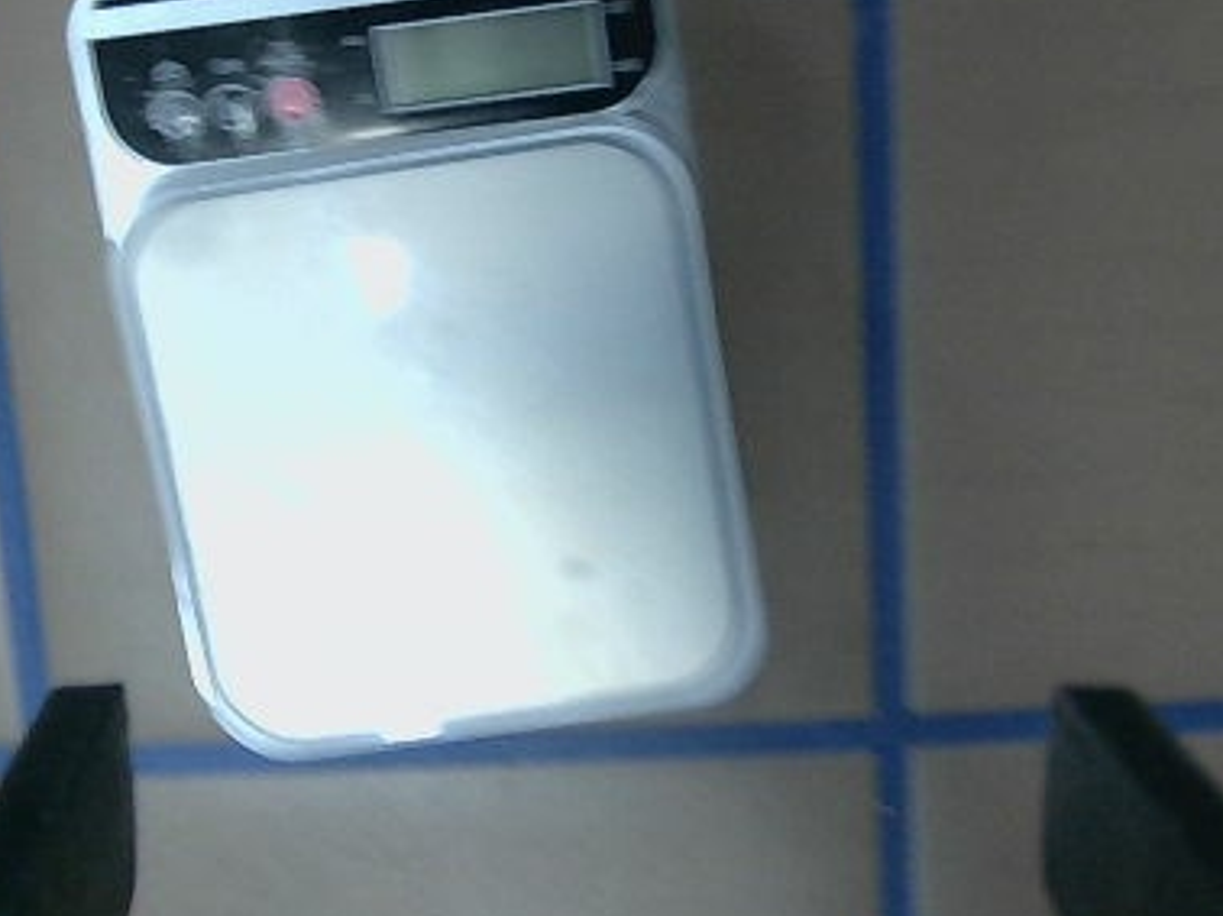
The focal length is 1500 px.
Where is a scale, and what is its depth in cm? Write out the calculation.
Position in the image: (393, 153)
Endpoints: (133, 374), (709, 290)
Apparent size = √((709 − 133)² + (374 − 290)²) = 582 px
Actual size ≈ 14.2 cm
Depth = focal length × actual size ÷ apparent size = 1500 × 14.2 ÷ 582 = 36.6 cm
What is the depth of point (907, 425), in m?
0.40
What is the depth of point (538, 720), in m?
0.38
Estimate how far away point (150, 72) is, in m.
0.37
